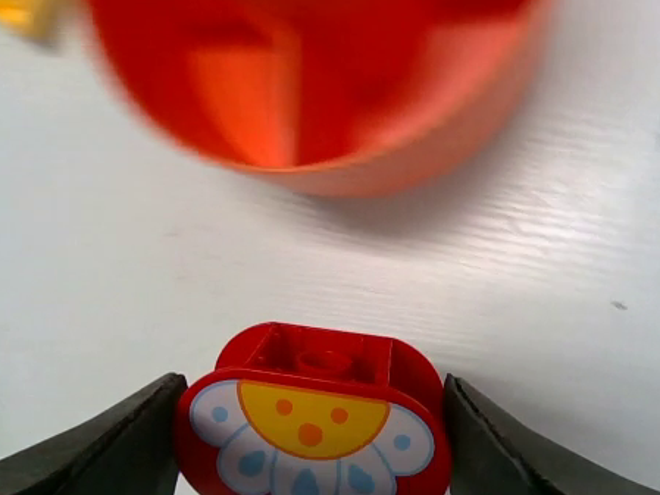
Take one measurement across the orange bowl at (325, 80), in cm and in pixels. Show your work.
Actual span ≈ 13.0 cm
Opposite edges: (119, 80), (529, 80)
Span in pixels = 529 - 119 = 410 px
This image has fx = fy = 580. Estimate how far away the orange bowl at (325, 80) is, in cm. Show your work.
Depth = focal length · actual span / span in pixels = 580 · 13.0 / 410 = 18.4 cm
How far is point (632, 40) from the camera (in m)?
0.218
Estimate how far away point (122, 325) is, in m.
0.293
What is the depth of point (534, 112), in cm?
23.0
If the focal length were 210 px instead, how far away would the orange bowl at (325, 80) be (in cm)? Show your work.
Depth = focal length · actual span / span in pixels = 210 · 13.0 / 410 = 6.7 cm
